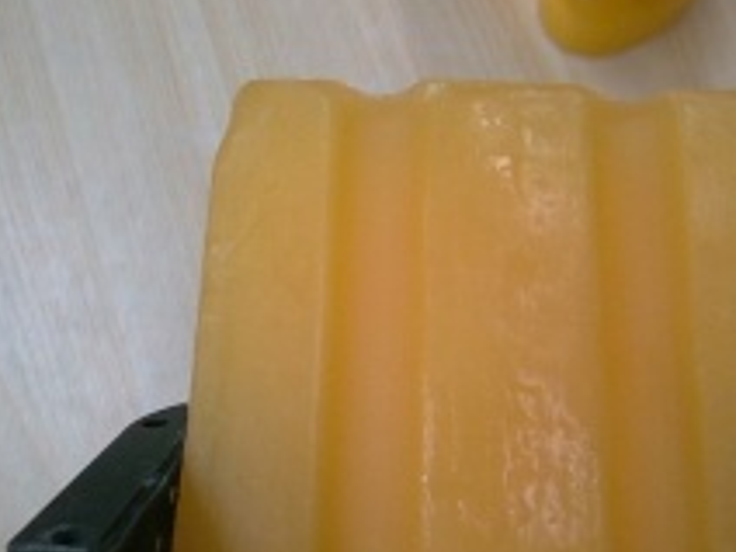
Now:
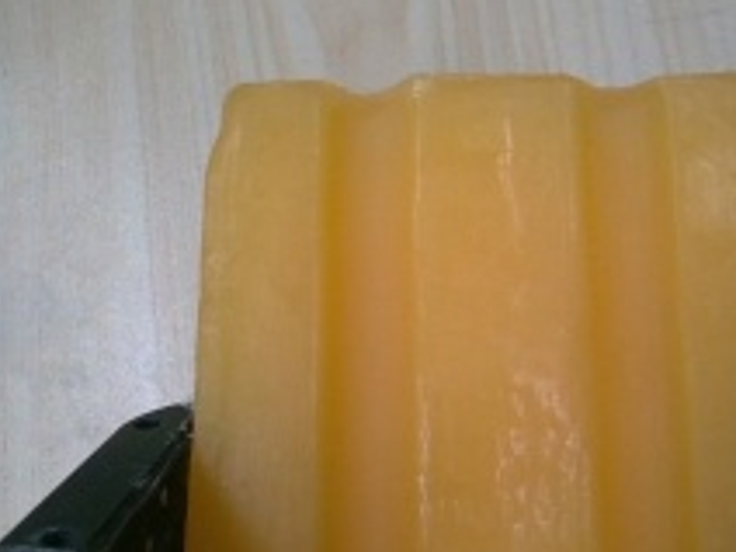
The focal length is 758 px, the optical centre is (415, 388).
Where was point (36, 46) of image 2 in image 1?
out of view
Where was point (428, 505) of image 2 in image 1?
moved
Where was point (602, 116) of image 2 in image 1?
moved
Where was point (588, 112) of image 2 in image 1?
moved
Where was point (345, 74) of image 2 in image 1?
out of view
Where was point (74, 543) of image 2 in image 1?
on the gripper
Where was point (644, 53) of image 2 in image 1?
out of view
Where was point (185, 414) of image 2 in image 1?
on the gripper
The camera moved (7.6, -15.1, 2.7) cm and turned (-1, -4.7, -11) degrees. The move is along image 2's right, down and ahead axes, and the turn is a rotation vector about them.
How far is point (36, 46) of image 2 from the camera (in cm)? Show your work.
Match in image 1: out of view, so can't triangulate
Depth: about 19.7 cm
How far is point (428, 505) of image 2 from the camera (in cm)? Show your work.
Match in image 1: it moved, so can't triangulate
Depth: about 7.6 cm
